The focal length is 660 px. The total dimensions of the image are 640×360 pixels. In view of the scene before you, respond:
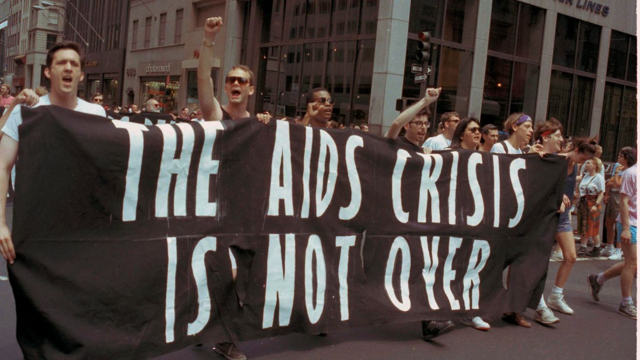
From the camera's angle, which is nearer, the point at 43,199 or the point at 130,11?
the point at 43,199

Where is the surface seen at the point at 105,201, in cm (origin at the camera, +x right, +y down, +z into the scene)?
(-120, 12, 369)

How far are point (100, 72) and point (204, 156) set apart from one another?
41958 millimetres

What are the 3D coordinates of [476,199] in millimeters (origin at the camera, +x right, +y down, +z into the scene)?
(1312, 163, 5516)

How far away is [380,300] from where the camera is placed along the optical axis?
16.3ft

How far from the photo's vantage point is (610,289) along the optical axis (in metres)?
7.95

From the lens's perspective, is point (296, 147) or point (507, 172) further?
point (507, 172)

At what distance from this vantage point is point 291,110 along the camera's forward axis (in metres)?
23.0

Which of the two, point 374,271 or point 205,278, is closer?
point 205,278

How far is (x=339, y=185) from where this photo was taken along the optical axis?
15.7ft

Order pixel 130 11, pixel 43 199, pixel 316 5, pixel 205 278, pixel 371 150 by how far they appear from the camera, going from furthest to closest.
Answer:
1. pixel 130 11
2. pixel 316 5
3. pixel 371 150
4. pixel 205 278
5. pixel 43 199

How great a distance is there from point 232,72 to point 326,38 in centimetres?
1716

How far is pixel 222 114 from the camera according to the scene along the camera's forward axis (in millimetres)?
4578

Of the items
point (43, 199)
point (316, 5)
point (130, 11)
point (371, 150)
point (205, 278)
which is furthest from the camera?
point (130, 11)

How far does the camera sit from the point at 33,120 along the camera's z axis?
3.47 metres

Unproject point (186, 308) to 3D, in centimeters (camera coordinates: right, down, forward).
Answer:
(-82, 79, 404)

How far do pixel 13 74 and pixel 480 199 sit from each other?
77349mm

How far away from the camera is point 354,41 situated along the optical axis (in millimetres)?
20016

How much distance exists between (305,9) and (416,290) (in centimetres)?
1864

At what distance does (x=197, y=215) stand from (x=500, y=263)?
2847mm

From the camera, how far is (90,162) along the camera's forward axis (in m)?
3.63

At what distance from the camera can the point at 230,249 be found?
13.9 ft

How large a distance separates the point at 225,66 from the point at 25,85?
49.4m
